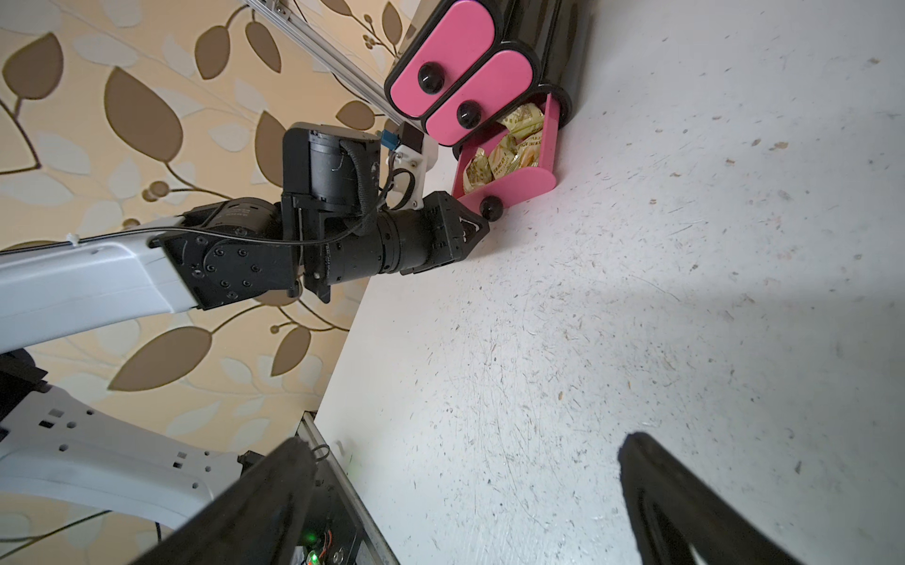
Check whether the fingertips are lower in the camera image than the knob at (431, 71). Yes.
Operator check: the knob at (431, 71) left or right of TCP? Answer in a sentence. With respect to the fingers, the knob at (431, 71) is located on the left.
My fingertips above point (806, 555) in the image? Yes.
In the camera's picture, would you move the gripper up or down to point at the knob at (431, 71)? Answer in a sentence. For pointing at the knob at (431, 71), the required shift in the wrist image is up.
